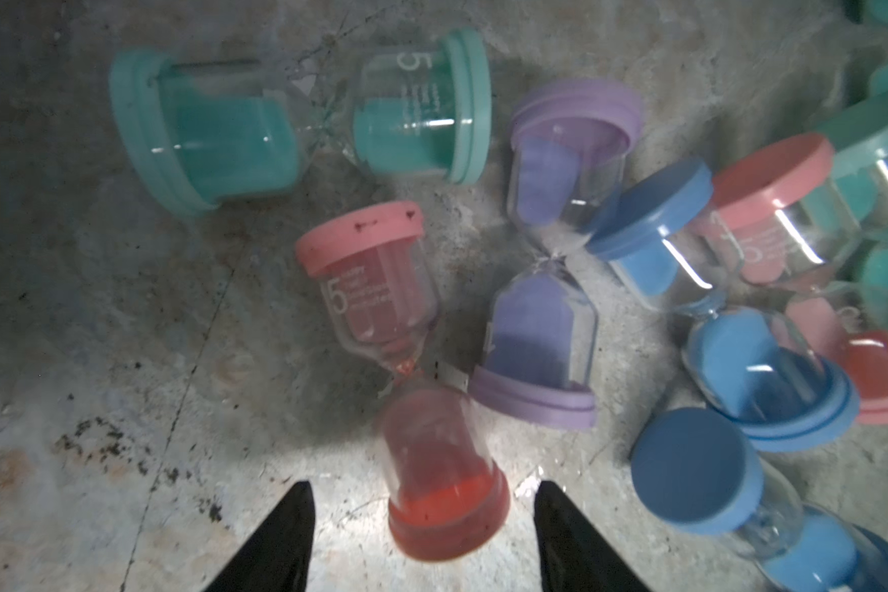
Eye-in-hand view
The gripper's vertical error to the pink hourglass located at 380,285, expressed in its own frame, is 4.5 centimetres up.
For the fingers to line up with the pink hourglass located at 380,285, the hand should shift 1.3 centimetres to the left.
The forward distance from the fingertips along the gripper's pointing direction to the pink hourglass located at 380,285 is 3.3 centimetres.
